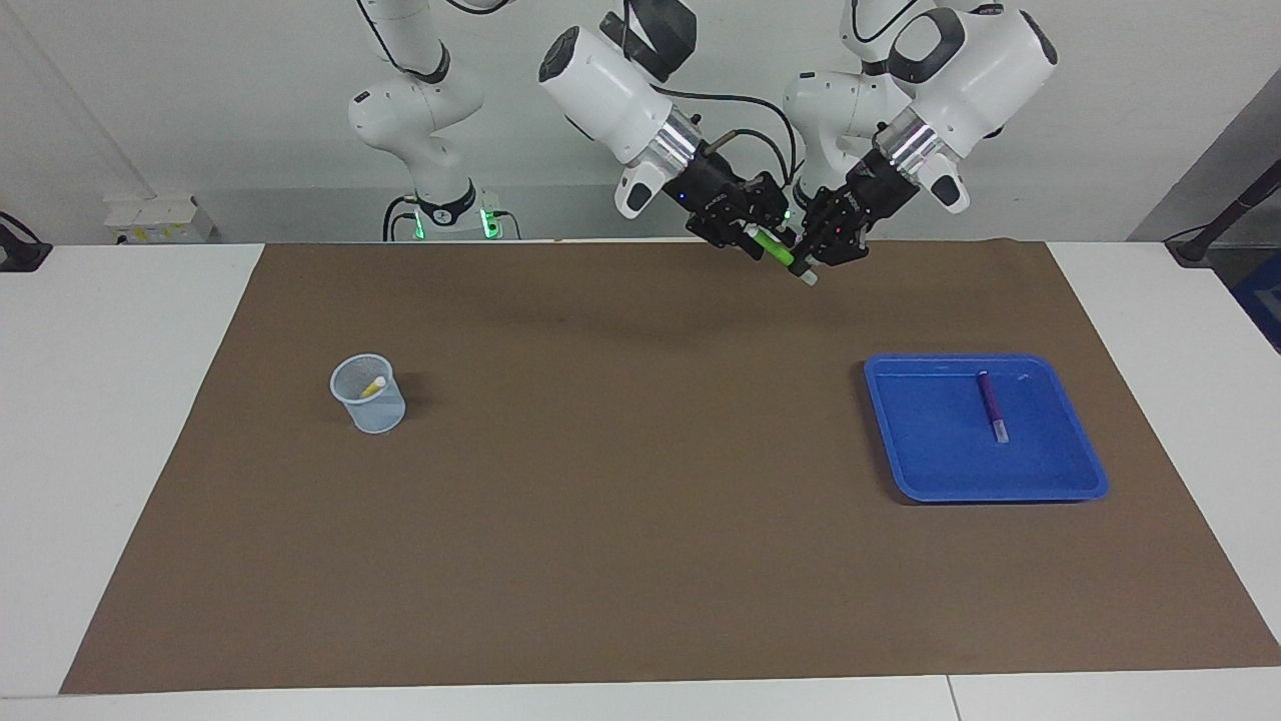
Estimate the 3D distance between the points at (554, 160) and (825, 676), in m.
1.521
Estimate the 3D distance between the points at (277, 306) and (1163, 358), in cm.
161.0
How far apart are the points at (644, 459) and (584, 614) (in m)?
0.245
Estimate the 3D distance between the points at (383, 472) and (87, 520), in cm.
41.5
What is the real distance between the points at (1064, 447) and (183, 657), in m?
1.305
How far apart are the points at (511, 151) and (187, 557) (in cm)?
131.1
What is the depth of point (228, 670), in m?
0.784
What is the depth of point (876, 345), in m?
1.100
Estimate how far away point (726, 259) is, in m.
1.217
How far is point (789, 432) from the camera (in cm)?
99.7
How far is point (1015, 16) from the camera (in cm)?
61.1
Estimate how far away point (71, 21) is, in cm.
144.1
